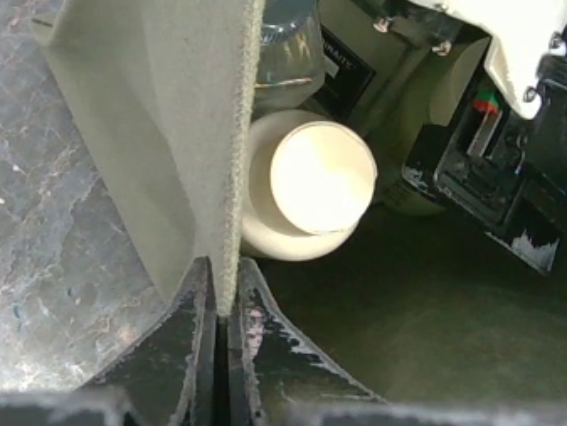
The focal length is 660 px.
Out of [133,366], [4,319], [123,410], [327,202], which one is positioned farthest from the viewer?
[4,319]

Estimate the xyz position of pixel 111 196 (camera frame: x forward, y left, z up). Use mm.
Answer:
(387, 103, 10)

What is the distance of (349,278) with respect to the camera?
32.8 cm

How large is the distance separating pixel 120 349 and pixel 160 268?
0.056m

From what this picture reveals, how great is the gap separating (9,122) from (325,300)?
215mm

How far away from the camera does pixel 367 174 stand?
10.88 inches

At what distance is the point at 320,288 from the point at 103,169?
0.486ft

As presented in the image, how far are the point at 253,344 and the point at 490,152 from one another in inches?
6.28

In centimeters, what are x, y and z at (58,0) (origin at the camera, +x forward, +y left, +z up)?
(38.9, 13.9, 13.1)

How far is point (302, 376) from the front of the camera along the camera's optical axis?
83 mm

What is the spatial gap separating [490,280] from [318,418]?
0.267 m

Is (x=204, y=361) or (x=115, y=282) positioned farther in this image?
(x=115, y=282)

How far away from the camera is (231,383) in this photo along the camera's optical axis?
0.084m

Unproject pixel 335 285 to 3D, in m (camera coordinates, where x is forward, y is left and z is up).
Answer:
(0.327, -0.025, -0.035)

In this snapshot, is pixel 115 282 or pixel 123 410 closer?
pixel 123 410

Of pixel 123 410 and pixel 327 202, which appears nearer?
pixel 123 410

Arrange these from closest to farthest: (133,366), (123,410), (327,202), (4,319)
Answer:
(123,410)
(133,366)
(327,202)
(4,319)

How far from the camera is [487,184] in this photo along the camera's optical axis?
0.785 ft

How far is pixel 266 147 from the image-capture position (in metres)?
0.273

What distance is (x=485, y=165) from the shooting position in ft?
0.773

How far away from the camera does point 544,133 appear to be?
22.6 centimetres

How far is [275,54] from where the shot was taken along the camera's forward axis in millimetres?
274
